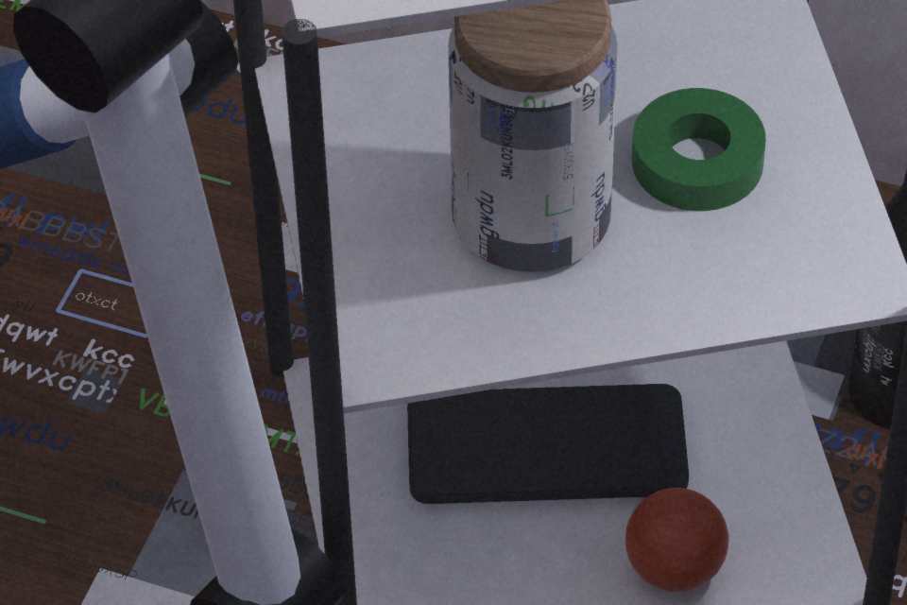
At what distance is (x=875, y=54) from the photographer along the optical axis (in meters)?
2.043

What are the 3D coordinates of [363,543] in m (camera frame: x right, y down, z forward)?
(-0.051, 0.136, 1.742)

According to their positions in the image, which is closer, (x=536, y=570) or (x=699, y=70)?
(x=699, y=70)

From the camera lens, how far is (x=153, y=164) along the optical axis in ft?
4.224

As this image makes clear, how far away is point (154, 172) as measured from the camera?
4.233 ft

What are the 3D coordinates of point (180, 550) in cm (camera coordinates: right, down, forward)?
(-15.5, 14.1, 174.7)

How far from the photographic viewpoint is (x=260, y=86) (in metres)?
1.612

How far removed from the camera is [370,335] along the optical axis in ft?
4.939

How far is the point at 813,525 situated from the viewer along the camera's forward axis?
5.727 ft

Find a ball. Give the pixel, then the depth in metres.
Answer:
(676, 540), 1.677 metres

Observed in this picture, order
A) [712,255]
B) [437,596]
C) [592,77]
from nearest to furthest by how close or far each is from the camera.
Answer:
[592,77] → [712,255] → [437,596]

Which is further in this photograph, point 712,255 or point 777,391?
point 777,391

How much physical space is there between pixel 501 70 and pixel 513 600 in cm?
40.3

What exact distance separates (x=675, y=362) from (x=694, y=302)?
1.011 feet

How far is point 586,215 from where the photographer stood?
59.18 inches

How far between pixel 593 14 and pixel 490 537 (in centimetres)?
40.8

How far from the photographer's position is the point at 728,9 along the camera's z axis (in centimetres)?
164.3

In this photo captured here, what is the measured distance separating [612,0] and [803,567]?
517 mm
